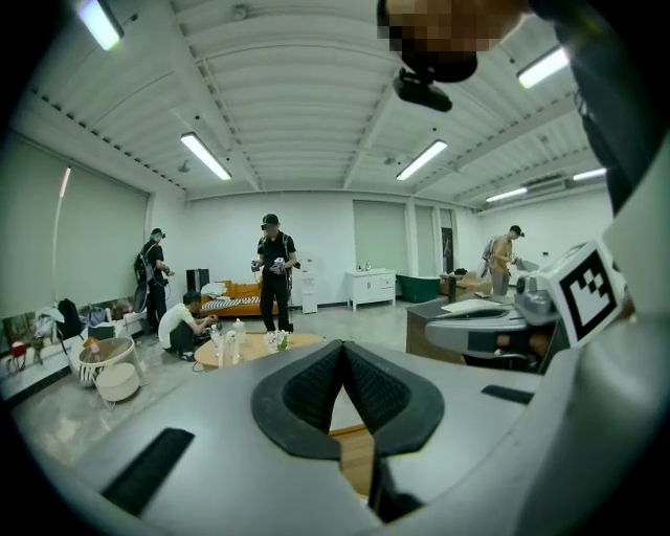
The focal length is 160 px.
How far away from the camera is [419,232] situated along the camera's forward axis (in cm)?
407.1

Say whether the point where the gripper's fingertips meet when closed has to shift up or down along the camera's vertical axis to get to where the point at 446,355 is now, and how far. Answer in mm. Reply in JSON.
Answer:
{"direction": "down", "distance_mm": 392}

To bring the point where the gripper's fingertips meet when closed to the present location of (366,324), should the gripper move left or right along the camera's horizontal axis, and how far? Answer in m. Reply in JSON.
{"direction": "right", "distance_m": 0.439}

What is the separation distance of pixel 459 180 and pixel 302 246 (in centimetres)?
400.5

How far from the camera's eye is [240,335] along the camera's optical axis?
1082 mm

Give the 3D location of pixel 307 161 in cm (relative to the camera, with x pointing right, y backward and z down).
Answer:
(-58.2, -250.4, -186.9)

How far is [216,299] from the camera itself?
2.649 m

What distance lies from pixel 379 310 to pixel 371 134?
2994 mm

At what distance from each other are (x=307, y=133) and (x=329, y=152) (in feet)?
1.836

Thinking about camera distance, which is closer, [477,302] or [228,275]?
[477,302]

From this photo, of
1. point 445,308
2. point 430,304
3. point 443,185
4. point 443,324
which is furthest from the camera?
point 443,185

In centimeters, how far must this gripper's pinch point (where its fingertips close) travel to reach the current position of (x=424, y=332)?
89.9

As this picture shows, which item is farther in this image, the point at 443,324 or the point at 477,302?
the point at 477,302

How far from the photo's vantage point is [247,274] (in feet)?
10.273

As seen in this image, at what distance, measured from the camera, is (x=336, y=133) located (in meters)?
1.834

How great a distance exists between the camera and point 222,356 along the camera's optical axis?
2.683 ft

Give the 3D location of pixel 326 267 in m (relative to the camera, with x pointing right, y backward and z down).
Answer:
(-0.301, -3.465, 0.032)

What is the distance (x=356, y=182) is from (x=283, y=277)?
2.762m

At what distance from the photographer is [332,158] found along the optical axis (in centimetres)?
246.8

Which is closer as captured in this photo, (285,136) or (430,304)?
(430,304)

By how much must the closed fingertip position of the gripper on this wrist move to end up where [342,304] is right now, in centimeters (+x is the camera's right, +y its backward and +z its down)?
(6.2, -345.7, 82.3)

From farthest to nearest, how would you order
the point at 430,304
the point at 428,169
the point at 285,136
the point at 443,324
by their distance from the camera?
the point at 428,169 → the point at 285,136 → the point at 430,304 → the point at 443,324

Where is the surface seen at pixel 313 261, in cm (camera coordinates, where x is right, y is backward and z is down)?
(-53.8, -321.2, -9.9)

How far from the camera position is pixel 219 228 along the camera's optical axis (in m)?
2.941

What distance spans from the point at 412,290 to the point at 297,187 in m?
3.340

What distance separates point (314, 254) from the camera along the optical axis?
340.5cm

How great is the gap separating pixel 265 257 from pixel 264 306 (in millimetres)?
621
